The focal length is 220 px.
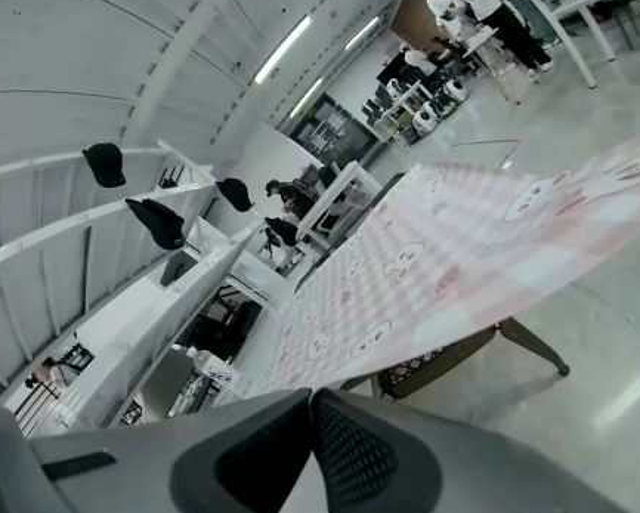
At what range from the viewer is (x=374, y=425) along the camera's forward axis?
66 millimetres

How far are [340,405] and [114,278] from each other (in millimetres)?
1208

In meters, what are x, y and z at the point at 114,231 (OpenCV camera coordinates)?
(-0.762, -0.115, 0.660)

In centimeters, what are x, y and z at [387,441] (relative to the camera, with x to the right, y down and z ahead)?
(2.3, 6.2, 5.9)

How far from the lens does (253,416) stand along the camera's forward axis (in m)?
0.070

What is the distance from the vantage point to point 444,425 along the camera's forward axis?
63mm

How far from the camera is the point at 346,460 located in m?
0.067

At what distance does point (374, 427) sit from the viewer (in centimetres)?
6.5

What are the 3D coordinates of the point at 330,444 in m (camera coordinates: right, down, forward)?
(0.005, 0.083, 0.079)

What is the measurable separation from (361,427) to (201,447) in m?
0.057

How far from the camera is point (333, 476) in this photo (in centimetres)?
6.9

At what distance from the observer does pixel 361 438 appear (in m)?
0.066

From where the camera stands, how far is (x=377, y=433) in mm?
62

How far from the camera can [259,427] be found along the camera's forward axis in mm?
65
